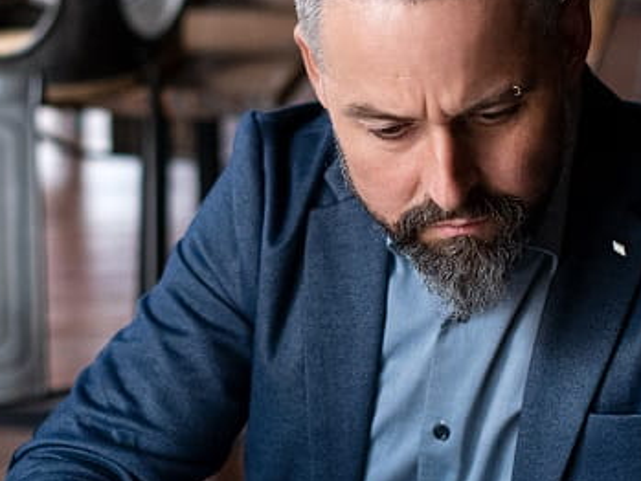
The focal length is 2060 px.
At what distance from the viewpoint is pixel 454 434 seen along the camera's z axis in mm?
1592

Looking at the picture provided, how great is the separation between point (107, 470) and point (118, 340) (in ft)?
0.41

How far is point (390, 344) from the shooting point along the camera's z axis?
5.30 feet

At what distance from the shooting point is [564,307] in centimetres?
154

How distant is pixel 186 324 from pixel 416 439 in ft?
0.66

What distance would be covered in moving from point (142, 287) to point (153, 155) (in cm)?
35

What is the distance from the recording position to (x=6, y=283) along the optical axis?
9.99 feet

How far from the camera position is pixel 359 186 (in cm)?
150

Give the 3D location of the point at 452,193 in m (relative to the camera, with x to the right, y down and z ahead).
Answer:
(0.09, -0.03, 1.44)

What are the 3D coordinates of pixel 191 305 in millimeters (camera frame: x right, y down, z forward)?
(-102, 52, 1632)

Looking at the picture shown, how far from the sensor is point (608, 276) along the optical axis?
5.03 feet

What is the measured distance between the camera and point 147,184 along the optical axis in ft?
10.1

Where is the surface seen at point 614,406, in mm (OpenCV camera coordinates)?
(217, 123, 1532)

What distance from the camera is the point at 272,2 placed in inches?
141

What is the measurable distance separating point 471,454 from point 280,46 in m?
1.70

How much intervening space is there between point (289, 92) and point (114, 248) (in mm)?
1730

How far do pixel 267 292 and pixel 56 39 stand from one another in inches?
54.7

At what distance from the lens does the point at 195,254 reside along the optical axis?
64.5 inches
